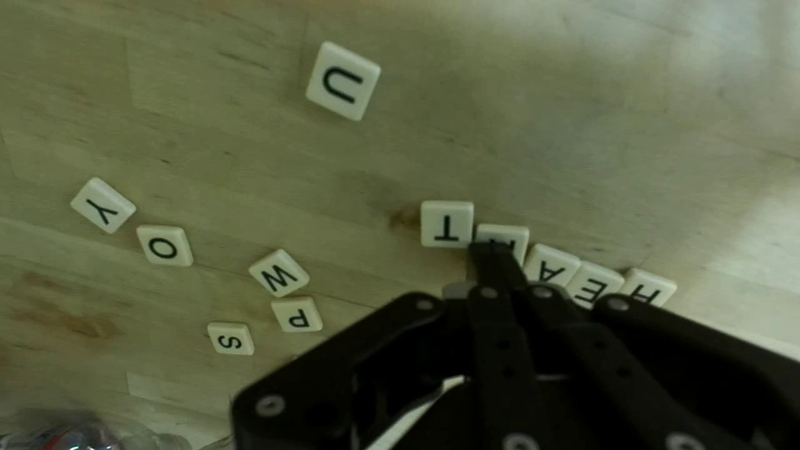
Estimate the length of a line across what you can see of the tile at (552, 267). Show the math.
Actual size ≈ 2.0 cm
Edge pixels: (526, 258), (574, 275)
Apparent size = √((574 - 526)² + (275 - 258)²) = 51 px
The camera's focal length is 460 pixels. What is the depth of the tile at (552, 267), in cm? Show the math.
Depth = focal length · actual size / apparent size = 460 · 2.0 / 51 = 18.0 cm
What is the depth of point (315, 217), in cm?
17.6
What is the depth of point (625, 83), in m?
0.134
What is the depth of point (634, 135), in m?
0.143
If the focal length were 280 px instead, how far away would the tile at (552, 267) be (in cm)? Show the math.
Depth = focal length · actual size / apparent size = 280 · 2.0 / 51 = 11.0 cm
